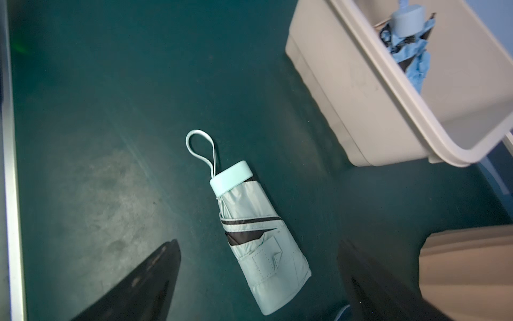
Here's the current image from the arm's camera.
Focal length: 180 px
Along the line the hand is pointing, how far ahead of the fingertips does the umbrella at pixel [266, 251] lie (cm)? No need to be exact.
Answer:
8
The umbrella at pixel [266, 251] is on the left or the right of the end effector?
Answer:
right
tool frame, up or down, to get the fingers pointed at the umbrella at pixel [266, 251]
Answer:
down
